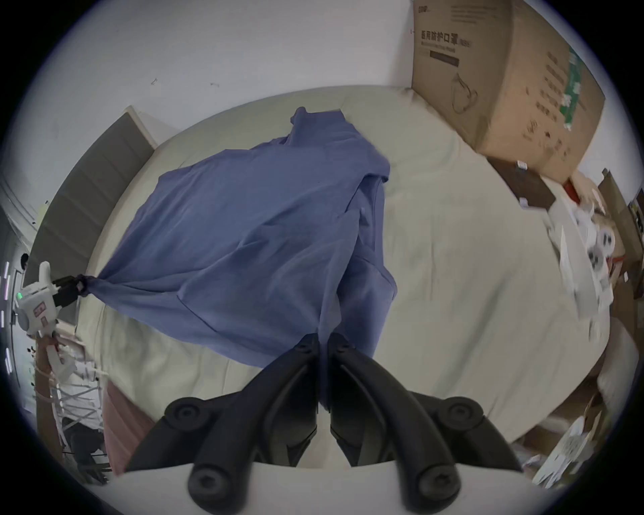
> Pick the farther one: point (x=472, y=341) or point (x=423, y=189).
point (x=423, y=189)
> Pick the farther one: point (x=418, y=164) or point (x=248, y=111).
point (x=248, y=111)
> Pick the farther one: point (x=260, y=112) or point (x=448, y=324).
point (x=260, y=112)
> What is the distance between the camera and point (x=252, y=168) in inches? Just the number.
12.4
